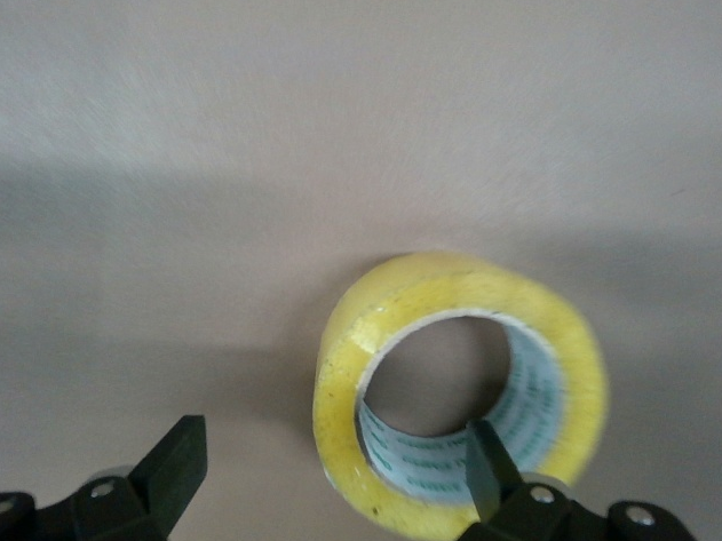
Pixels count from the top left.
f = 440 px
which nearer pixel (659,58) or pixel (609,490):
Pixel (659,58).
